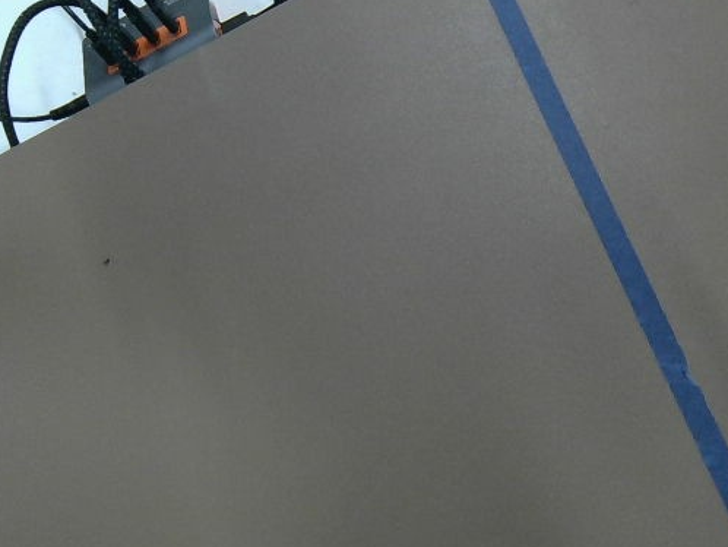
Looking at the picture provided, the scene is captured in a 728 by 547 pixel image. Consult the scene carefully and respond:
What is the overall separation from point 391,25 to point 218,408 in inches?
7.45

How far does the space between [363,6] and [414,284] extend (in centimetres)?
13.2

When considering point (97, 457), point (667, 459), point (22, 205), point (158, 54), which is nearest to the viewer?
point (667, 459)

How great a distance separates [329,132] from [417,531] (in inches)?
6.98

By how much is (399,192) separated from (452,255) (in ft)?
0.121

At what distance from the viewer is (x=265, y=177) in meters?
0.315

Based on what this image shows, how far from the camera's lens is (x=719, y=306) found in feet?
0.838

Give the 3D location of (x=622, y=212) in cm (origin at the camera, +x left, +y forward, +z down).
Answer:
(-10.4, 27.1, -2.5)

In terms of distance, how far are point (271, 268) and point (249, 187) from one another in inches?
1.57

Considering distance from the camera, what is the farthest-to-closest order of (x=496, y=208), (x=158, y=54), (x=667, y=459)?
1. (x=158, y=54)
2. (x=496, y=208)
3. (x=667, y=459)

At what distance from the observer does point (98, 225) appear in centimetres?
33.4

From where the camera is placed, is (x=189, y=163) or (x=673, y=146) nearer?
(x=673, y=146)

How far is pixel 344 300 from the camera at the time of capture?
29.5 centimetres

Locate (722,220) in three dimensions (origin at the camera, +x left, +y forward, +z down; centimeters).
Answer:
(-14.0, 26.0, -2.1)

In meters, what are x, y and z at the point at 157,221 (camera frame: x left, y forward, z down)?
(0.098, 0.326, -0.025)

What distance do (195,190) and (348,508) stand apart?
161 millimetres

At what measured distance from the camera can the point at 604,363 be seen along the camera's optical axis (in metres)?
0.263

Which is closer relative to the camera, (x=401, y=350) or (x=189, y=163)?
(x=401, y=350)

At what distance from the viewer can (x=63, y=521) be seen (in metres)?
0.312

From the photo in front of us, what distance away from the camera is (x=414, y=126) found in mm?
300

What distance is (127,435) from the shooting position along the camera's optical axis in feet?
1.019

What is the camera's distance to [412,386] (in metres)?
0.281

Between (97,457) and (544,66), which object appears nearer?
(544,66)
